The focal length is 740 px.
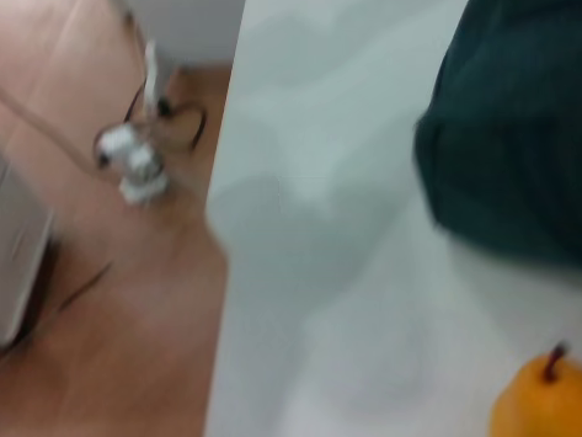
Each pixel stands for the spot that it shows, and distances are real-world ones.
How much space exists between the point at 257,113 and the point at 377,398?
25.2cm

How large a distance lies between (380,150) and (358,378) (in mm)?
171

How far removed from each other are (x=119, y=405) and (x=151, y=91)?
0.734 metres

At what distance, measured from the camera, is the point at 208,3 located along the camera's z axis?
1506 mm

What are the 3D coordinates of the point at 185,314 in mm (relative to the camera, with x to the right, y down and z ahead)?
(-196, 179, 1413)

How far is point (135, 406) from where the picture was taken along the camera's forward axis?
1.320 meters

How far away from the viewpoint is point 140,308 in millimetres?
1444

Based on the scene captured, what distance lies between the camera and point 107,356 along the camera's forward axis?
1.394 meters

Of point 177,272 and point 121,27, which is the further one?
point 121,27

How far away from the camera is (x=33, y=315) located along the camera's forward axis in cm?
149.0

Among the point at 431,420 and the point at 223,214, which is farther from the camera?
the point at 223,214

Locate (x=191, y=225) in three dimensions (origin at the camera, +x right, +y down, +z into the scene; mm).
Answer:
(-203, 15, 1538)

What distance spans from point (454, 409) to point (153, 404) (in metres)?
1.005

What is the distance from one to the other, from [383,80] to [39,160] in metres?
1.366

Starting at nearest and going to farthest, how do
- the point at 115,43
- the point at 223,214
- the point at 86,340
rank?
1. the point at 223,214
2. the point at 86,340
3. the point at 115,43

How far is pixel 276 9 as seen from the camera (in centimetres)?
65.0

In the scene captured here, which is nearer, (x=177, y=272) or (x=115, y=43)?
(x=177, y=272)

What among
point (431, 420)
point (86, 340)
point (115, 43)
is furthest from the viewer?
point (115, 43)

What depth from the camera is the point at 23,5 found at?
2189 mm

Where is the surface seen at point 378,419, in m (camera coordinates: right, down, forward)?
(0.046, 0.106, 0.397)

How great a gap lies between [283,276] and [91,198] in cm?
125.5

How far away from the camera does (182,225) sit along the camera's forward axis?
1543 millimetres

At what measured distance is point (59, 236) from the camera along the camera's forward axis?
1.608 metres
